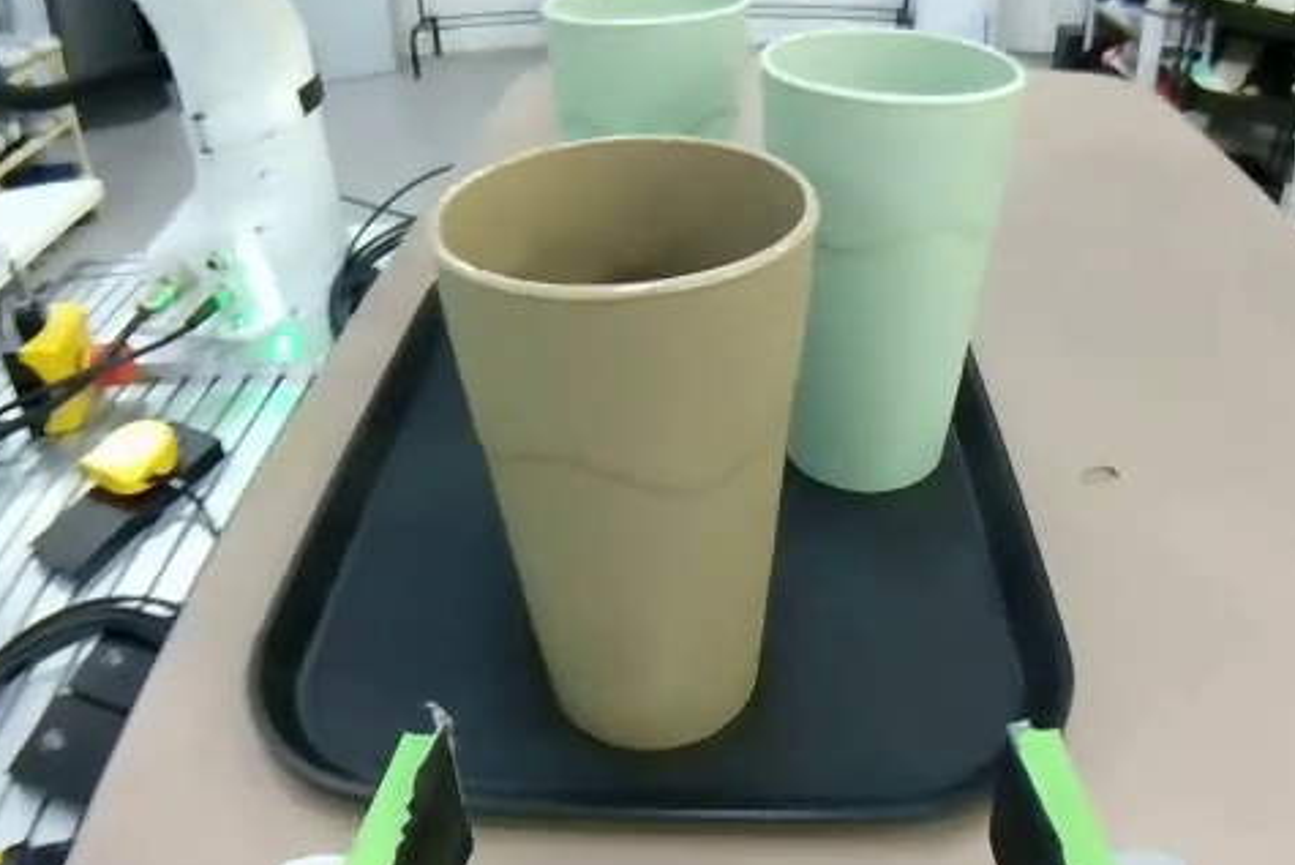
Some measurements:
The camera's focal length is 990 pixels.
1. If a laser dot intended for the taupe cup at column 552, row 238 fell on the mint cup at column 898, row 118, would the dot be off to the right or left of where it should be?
right
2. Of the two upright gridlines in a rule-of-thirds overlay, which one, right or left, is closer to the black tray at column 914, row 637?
right
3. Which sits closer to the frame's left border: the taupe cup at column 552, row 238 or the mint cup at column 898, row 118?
the taupe cup
